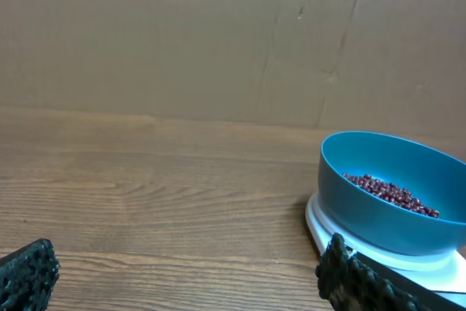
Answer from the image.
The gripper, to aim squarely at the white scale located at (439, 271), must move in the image down.
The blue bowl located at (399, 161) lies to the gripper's right.
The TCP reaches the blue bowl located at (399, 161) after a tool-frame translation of 26.7 centimetres right, 9.3 centimetres down and 25.2 centimetres forward.
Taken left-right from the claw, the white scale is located 24.5 centimetres right.
